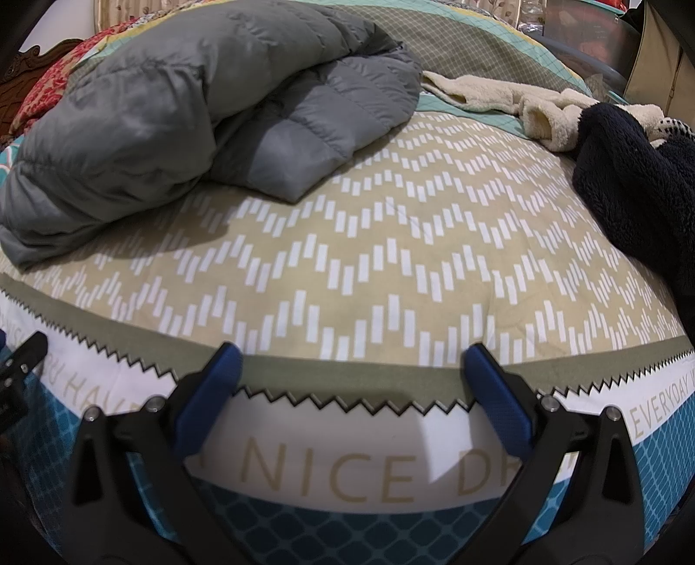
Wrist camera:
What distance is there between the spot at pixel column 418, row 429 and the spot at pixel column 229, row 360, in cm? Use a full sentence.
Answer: From the spot at pixel column 418, row 429 to the spot at pixel column 229, row 360 it is 7.2 centimetres.
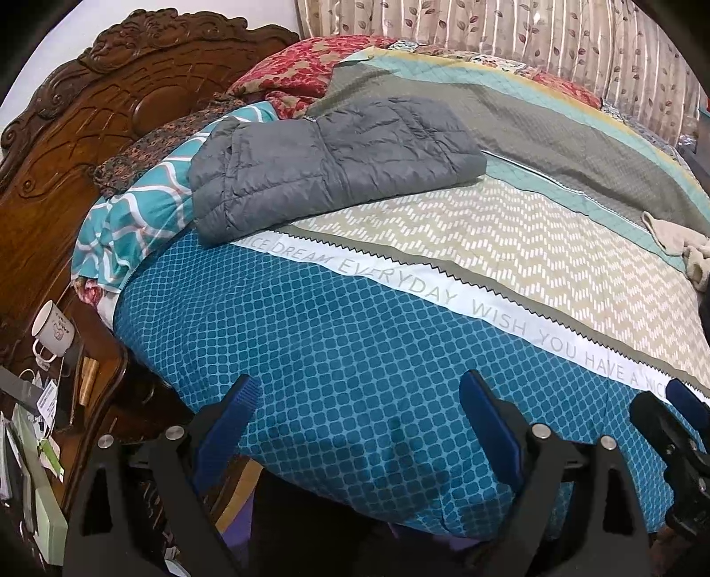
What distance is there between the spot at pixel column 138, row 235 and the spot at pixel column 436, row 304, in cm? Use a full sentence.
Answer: From the spot at pixel column 138, row 235 to the spot at pixel column 436, row 304 it is 47.9 centimetres.
